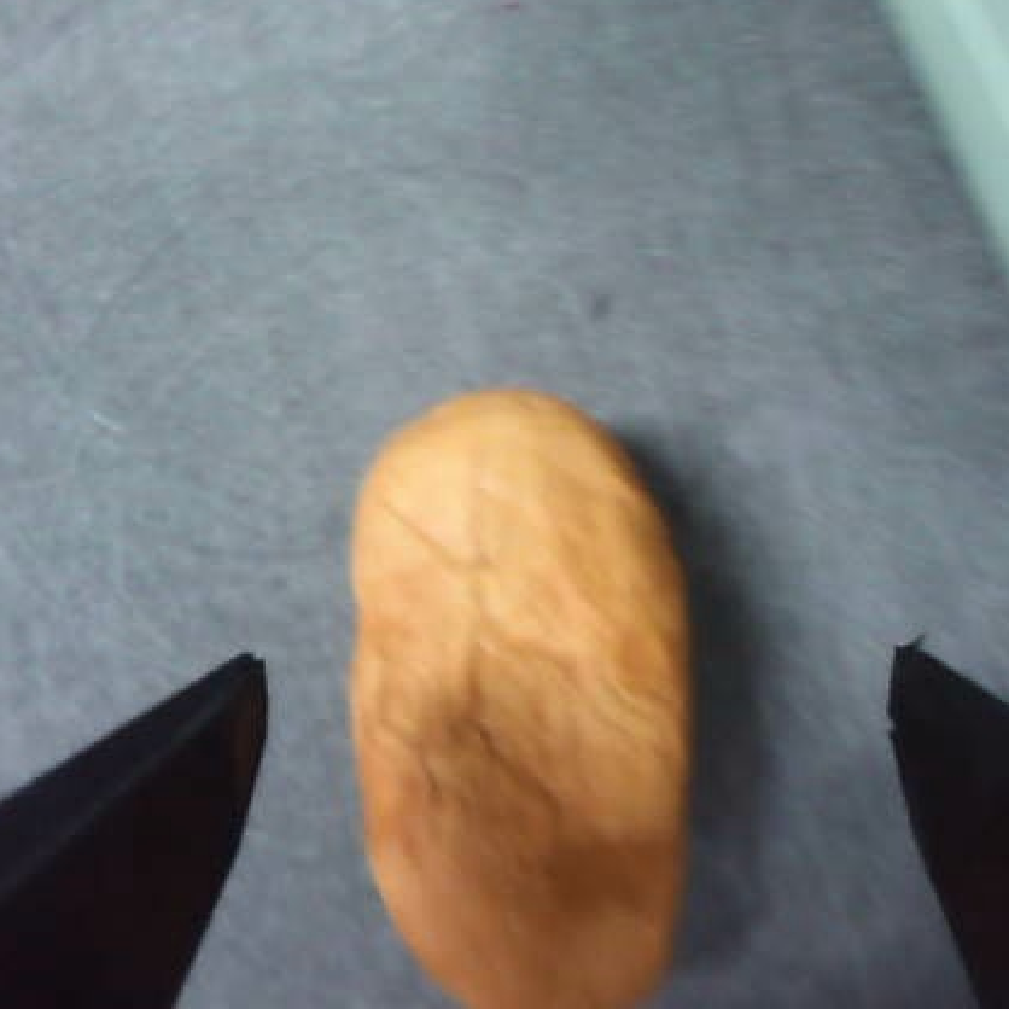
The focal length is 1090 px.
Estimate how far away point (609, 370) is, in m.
0.207
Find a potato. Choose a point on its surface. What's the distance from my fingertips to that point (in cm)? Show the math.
Where the fingertips would meet: pixel (585, 687), depth ≈ 12.3 cm
Potato: pixel (522, 706), depth ≈ 13.6 cm
Forward = object depth - fingertip depth = 13.6 - 12.3 = 1.3 cm
Right of the fingertips ≈ -0.8 cm
Down from the fingertips ≈ 0.5 cm
Total distance = sqrt(forward^2 + right^2 + down^2) = sqrt(1.3^2 + (-0.8)^2 + 0.5^2) = 1.6 cm
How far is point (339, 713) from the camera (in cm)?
19.8
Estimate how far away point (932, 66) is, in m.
0.178
